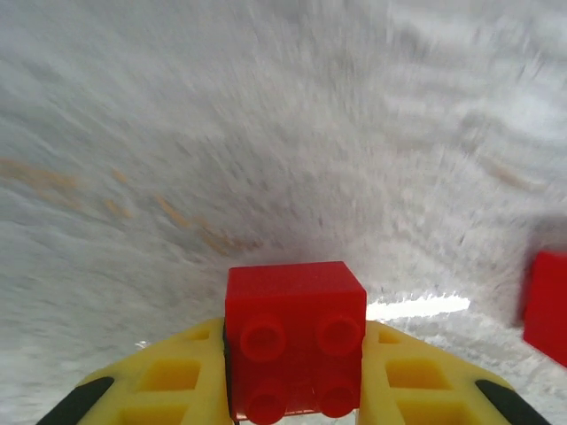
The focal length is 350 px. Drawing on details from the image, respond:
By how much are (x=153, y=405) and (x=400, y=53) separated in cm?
10.7

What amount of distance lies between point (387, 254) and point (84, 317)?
9.4cm

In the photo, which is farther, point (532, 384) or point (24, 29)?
point (532, 384)

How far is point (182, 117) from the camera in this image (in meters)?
0.098

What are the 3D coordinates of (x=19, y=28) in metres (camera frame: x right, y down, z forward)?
(-0.070, -0.048, 0.090)

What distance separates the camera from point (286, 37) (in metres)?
0.098

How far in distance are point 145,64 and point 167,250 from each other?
0.173ft

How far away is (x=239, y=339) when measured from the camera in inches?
3.04

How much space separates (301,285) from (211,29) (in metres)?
0.073

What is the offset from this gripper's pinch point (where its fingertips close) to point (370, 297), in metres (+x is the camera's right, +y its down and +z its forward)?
(0.025, -0.008, 0.019)

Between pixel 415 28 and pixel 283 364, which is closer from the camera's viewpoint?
pixel 283 364

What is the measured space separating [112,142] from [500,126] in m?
0.117

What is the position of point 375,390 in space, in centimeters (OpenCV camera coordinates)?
(1.5, 3.0, 5.9)

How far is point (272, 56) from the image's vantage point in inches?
3.87

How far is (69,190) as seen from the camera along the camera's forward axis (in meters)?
0.097

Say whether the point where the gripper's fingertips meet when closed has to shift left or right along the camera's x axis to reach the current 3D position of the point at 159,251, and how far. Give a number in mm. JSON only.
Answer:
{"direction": "left", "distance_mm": 39}

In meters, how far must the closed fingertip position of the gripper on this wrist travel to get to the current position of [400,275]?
0.043

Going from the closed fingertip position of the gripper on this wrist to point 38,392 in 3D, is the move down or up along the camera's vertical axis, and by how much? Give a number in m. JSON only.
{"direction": "down", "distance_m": 0.020}

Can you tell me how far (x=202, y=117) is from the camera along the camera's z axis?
9.9cm

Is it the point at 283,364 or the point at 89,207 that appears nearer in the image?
the point at 283,364

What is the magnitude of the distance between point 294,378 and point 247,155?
0.198 ft

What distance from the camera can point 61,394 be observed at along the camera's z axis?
0.105m

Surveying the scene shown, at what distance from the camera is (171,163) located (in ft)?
0.326

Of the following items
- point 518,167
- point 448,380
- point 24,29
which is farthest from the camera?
point 518,167

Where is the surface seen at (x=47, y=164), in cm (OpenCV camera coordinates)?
(-6.7, -1.4, 9.6)

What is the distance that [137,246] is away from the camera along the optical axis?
10.2 cm

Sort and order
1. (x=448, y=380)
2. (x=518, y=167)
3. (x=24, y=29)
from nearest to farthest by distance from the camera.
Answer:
(x=448, y=380), (x=24, y=29), (x=518, y=167)
